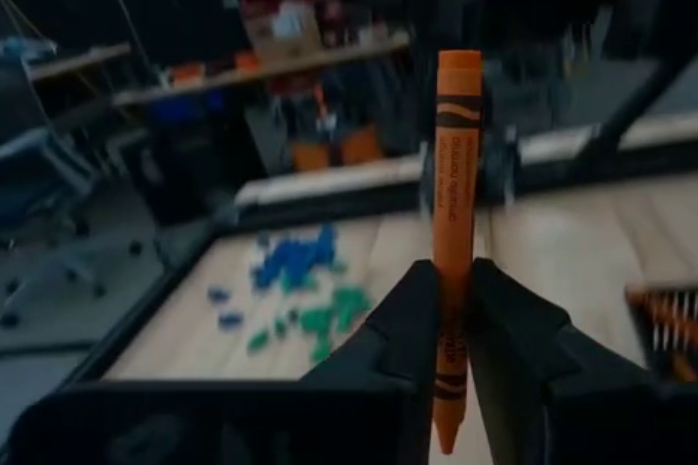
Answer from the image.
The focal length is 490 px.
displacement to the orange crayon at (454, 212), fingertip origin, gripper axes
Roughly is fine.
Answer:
left: 0 centimeters, up: 2 centimeters, back: 0 centimeters
